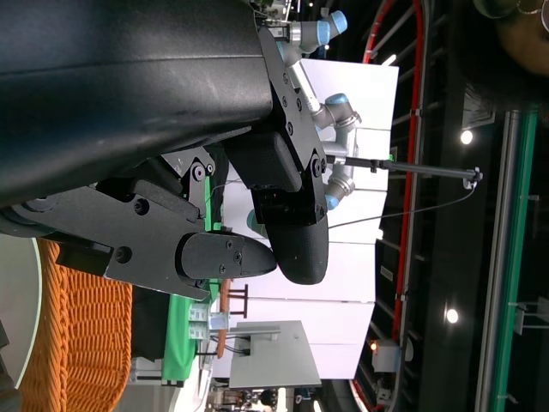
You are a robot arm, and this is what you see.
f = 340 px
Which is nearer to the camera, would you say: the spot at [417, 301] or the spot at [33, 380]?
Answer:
the spot at [33, 380]
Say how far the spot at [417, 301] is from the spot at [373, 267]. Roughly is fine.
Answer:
310 cm
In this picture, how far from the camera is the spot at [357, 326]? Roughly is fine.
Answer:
236 cm
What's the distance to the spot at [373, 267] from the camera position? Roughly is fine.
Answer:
228 cm
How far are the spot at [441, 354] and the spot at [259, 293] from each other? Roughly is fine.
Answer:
299 cm
